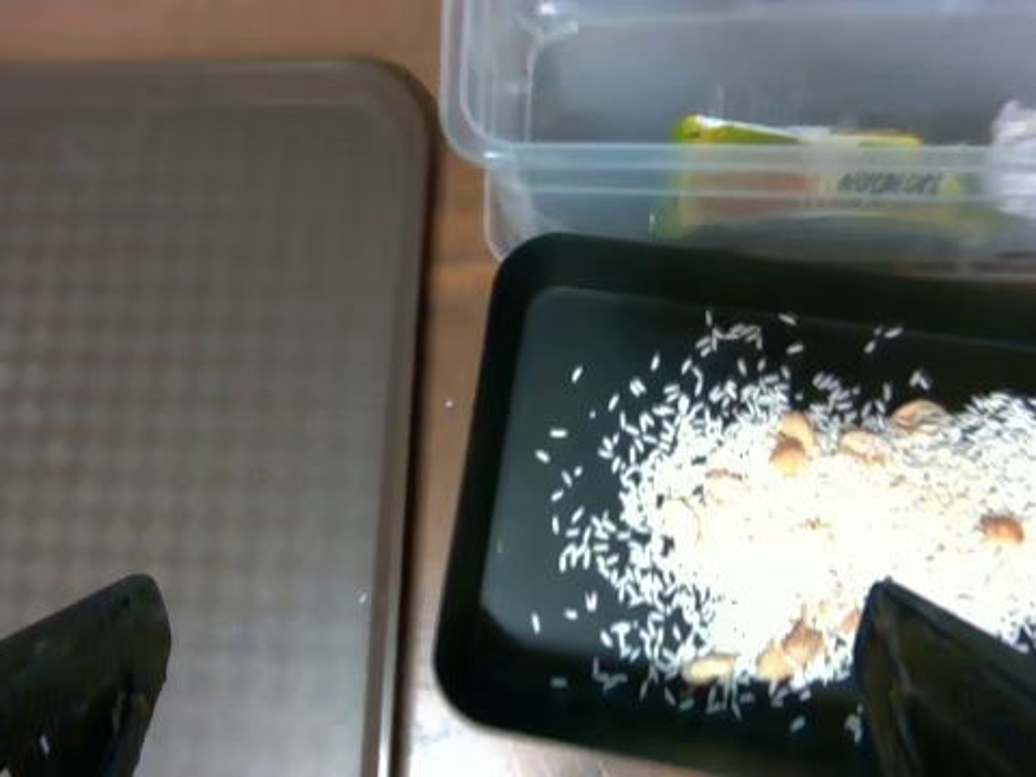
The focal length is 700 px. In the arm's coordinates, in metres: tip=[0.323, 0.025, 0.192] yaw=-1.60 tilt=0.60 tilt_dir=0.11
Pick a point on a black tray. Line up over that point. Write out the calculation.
Black tray: pixel (603, 303)
Going straight down, the gripper lands at: (551, 547)
Error right in the image ≈ 0.024 m
Error up in the image ≈ 0.105 m
Image right, in the arm's axes = (cos(yaw), sin(yaw)) = (cos(-1.60), sin(-1.60)) = (-0.029, -1.000)
Image up, in the arm's axes = (-sin(yaw), cos(yaw)) = (1.000, -0.029)
Move = error right × image right + error up × image up = 0.024 × (-0.029, -1.000) + 0.105 × (1.000, -0.029) = (0.104, -0.027) m
Goal = tip + move = (0.323, 0.025) + (0.104, -0.027) = (0.427, -0.002) m
Distance to move = √(0.104² + (-0.027)²) = 0.107 m
Lined up before the move (within 0.02 m)? 0.107 ≥ 0.02, so no
